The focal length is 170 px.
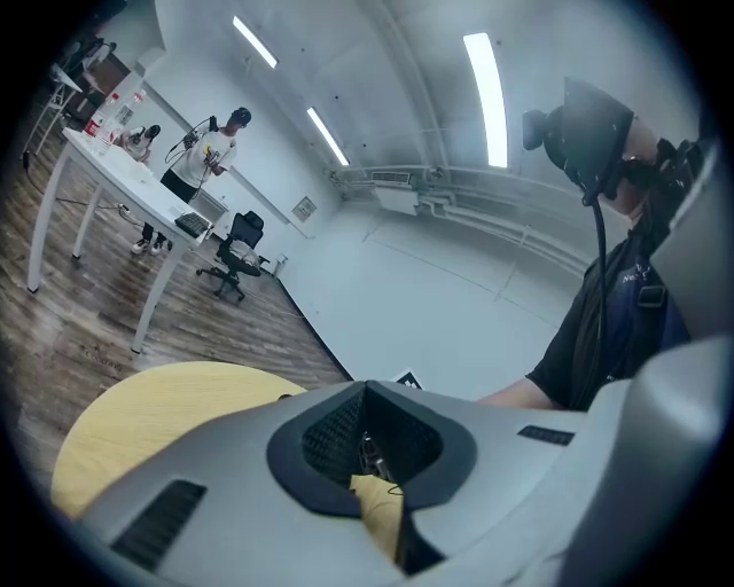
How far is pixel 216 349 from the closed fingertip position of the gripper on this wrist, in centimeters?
177.8

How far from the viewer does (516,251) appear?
89.60 inches

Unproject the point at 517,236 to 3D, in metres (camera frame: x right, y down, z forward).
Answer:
(2.019, -0.733, 1.860)

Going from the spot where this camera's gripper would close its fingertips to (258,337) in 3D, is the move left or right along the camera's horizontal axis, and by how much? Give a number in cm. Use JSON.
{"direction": "left", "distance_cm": 135.4}

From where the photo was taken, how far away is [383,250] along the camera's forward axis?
3535 millimetres

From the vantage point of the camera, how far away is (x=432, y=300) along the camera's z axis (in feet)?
8.63

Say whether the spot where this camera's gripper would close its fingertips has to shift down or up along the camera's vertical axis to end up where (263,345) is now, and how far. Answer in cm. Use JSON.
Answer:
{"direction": "down", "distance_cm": 59.8}

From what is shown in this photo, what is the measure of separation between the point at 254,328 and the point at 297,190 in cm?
401.6

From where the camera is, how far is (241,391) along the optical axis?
1.015ft

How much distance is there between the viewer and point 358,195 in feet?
15.72

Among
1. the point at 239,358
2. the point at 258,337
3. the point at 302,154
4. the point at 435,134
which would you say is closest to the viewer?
the point at 239,358

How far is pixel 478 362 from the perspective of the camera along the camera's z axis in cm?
197.3

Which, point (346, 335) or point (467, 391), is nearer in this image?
point (467, 391)

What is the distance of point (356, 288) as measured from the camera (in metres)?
3.44

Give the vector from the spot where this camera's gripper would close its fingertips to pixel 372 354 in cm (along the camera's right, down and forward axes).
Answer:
(4.9, 98.9, 259.3)

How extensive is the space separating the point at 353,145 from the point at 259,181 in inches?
97.68

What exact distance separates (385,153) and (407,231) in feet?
5.86

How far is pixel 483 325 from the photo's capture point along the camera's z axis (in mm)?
2142

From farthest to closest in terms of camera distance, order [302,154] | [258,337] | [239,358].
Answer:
1. [302,154]
2. [258,337]
3. [239,358]

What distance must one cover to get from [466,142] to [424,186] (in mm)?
1065

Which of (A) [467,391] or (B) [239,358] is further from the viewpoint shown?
(A) [467,391]

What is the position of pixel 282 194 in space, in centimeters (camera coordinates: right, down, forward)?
(-231.3, -260.4, 403.0)

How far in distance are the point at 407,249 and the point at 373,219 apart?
57.16 inches

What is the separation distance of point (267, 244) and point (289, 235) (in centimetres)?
68.1

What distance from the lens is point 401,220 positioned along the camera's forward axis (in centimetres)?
367.8

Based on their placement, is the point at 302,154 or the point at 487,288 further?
the point at 302,154

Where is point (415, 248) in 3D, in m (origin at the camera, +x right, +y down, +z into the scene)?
(0.903, -0.817, 3.200)
